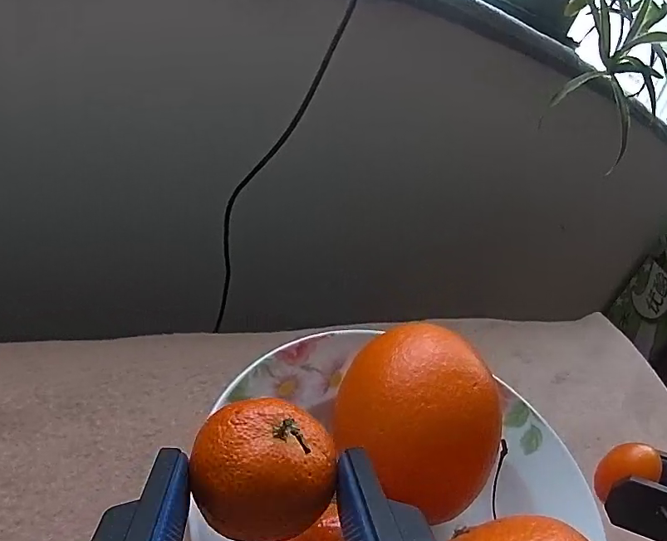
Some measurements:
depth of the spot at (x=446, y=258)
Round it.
Depth: 0.51 m.
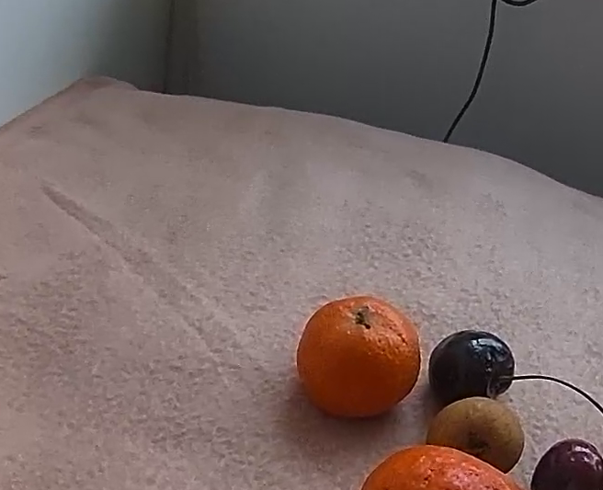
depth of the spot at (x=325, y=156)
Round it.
Depth: 0.30 m.
